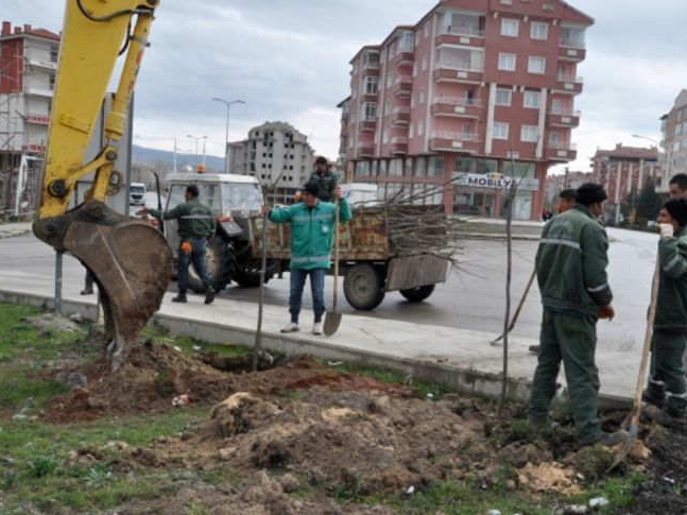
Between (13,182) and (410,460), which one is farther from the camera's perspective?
(13,182)

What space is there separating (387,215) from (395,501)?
7.85 meters

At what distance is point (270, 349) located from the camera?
8.32 m

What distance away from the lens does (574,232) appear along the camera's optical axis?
5164 mm

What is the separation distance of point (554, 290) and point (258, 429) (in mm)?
2272

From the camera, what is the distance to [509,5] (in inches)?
2210

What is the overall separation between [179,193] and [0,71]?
58310 mm

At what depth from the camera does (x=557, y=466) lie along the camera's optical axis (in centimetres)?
470

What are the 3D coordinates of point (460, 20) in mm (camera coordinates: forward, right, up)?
(56670, 8915, 18069)

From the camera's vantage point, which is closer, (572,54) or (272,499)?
(272,499)

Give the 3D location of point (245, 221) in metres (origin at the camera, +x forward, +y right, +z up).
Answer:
(13.67, -1.78, 0.66)

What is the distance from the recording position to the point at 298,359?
305 inches

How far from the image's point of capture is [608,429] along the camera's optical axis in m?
5.72

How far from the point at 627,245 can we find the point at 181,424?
33.9m

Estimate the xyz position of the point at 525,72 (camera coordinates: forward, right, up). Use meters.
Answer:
(56.67, 13.89, 14.13)

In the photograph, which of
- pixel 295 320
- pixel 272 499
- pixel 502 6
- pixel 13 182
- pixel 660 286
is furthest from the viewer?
pixel 502 6

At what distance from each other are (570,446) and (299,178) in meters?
19.7

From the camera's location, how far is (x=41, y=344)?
826cm

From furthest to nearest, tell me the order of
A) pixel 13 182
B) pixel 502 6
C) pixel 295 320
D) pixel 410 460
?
pixel 502 6, pixel 13 182, pixel 295 320, pixel 410 460

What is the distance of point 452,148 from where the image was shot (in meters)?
56.3

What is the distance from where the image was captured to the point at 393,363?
24.2ft

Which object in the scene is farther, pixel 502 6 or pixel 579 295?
pixel 502 6

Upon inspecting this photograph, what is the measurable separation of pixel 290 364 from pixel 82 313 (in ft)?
13.7
